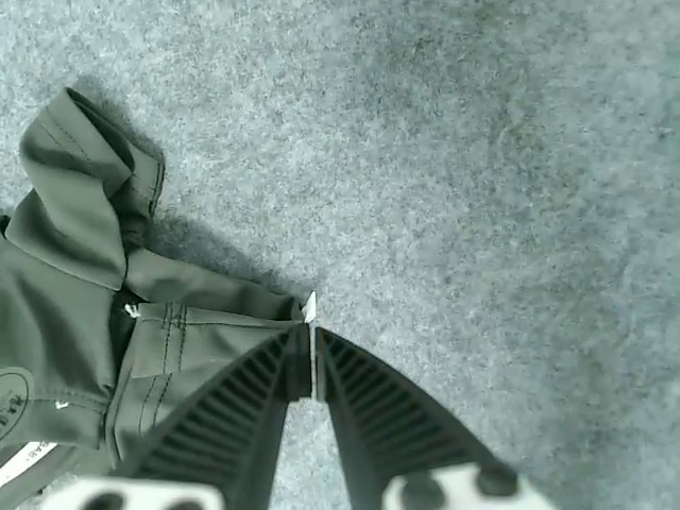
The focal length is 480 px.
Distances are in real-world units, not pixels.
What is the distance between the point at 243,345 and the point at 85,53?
0.506 feet

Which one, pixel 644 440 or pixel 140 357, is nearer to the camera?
pixel 140 357

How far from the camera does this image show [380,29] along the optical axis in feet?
0.697

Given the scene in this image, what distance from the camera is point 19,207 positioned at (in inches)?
8.92

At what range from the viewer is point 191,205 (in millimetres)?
234

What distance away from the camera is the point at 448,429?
0.296ft

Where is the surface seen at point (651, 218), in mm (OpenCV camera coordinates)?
(143, -17, 219)

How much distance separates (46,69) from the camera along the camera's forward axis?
0.226 metres

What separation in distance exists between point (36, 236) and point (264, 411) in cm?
17.5

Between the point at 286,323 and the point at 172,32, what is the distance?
0.142 m

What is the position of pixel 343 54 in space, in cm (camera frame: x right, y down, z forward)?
(0.3, -9.0, 21.6)

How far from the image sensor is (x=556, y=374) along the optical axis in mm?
237

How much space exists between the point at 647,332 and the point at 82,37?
0.982 ft

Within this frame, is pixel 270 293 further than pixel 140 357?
Yes

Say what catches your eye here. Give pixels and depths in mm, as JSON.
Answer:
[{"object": "dark green shirt", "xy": [74, 308], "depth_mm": 213}]

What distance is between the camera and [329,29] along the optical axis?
214 mm

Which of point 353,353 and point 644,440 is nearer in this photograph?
point 353,353

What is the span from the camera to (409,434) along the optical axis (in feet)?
0.295
